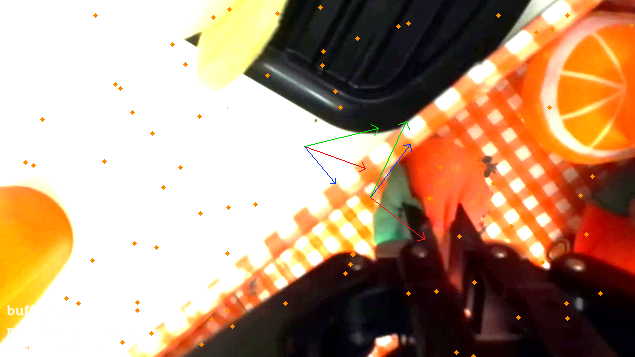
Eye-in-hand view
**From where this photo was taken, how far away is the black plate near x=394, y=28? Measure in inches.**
About 7.9 inches.

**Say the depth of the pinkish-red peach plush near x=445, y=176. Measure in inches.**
About 6.3 inches.

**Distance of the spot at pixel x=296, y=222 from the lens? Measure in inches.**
About 4.9 inches.

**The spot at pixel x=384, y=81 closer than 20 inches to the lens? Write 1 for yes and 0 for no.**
1

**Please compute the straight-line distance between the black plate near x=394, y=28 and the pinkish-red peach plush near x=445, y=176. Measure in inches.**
About 3.1 inches.

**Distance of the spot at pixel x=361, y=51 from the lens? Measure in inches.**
About 8.1 inches.

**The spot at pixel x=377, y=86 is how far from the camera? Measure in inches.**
About 8.1 inches.

